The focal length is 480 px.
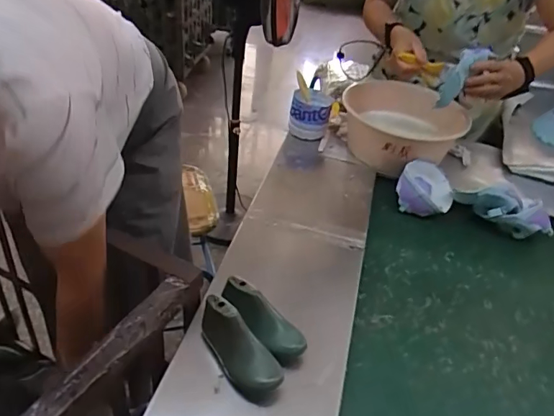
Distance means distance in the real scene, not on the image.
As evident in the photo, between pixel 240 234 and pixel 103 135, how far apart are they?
349 millimetres

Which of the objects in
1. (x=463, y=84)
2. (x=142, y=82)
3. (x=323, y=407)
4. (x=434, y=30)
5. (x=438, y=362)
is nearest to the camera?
(x=323, y=407)

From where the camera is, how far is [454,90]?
0.97 m

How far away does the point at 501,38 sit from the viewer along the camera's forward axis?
1197 millimetres

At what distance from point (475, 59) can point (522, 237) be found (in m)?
0.39

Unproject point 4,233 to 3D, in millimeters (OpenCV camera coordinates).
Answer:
(-630, 59, 1111)

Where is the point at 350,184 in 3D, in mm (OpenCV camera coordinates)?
(166, -53, 1093)

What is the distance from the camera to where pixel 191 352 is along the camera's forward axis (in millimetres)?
716

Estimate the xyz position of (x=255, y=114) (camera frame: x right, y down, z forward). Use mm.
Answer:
(-132, -559, 2884)

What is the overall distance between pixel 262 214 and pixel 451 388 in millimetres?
468

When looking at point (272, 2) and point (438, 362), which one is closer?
point (438, 362)

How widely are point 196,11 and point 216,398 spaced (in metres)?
2.48

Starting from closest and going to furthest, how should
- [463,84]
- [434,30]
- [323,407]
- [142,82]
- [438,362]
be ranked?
[323,407]
[438,362]
[142,82]
[463,84]
[434,30]

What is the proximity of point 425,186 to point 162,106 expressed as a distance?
599 mm

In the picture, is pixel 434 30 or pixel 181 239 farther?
pixel 434 30

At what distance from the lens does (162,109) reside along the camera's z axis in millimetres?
894

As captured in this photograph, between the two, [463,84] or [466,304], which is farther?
[463,84]

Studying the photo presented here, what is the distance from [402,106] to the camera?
126.2cm

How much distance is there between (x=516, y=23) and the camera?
3.870 ft

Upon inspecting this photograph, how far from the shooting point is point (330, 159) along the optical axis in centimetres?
114.8

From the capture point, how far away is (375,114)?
1.22m

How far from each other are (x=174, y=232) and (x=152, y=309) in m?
0.34

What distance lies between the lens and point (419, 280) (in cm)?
90.1
